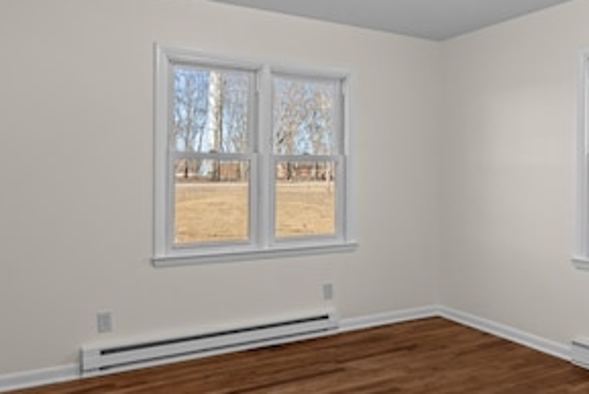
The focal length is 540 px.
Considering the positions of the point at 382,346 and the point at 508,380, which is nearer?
the point at 508,380

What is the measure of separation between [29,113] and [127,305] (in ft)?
4.58

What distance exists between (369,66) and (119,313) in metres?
2.80

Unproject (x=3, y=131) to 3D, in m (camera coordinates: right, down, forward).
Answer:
(-1.77, -0.41, 3.34)

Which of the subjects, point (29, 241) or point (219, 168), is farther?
point (219, 168)

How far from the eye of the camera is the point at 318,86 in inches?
178

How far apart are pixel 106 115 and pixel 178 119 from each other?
525mm

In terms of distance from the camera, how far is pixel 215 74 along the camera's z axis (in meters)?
4.07

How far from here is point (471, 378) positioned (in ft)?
11.6

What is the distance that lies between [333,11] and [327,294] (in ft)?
7.50

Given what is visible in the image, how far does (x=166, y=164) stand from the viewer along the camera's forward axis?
3.83 meters

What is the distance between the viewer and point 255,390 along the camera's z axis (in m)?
3.35

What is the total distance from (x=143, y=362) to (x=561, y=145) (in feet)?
11.0

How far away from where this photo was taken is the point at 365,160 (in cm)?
463

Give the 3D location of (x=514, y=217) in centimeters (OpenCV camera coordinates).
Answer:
(178, 15, 427)

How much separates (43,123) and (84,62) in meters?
0.47

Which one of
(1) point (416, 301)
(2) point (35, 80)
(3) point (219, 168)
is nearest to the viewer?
(2) point (35, 80)

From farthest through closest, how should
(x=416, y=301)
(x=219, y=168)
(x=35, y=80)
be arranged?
(x=416, y=301) → (x=219, y=168) → (x=35, y=80)

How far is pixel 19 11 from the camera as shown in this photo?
3.33 meters

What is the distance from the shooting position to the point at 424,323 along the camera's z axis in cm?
477

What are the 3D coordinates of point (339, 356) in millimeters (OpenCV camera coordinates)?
(335, 1137, 3953)

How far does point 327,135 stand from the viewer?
4554 mm

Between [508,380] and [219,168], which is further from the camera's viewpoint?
[219,168]
